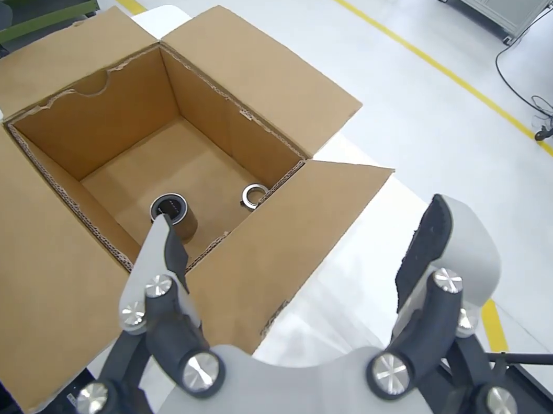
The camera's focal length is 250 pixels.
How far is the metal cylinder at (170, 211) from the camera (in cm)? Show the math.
Actual span ≈ 7.3 cm
Edge pixels: (154, 200), (196, 229)
Apparent span = √((196 - 154)² + (229 - 200)²) = 51 px
Distance from the camera = focal length × actual span / apparent span = 250 × 7.3 / 51 = 35.8 cm
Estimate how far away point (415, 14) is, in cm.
230.8
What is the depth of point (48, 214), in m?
0.241
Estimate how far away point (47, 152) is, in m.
0.341
